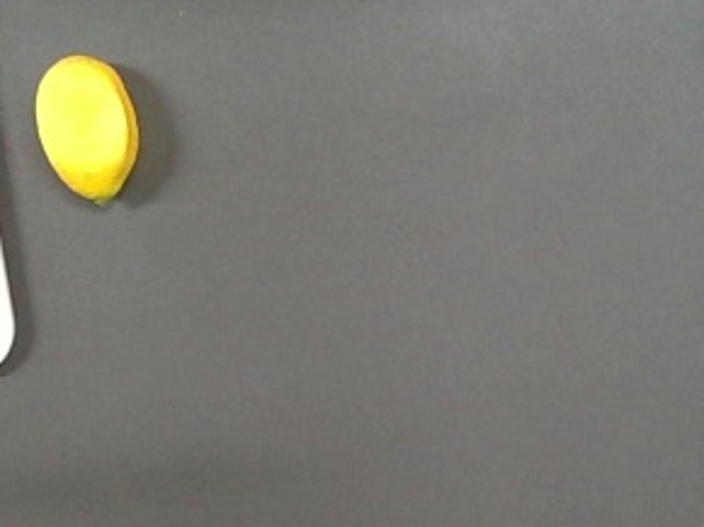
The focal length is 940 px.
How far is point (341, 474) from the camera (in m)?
0.625
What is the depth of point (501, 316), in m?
0.606
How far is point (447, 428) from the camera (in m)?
0.619
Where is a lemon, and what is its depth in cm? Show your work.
Location: (86, 115)
Edge pixels: (87, 57), (87, 197)
Apparent size = 197 - 57 = 140 px
True size ≈ 8.2 cm
Distance = focal length × true size / apparent size = 940 × 8.2 / 140 = 55.1 cm
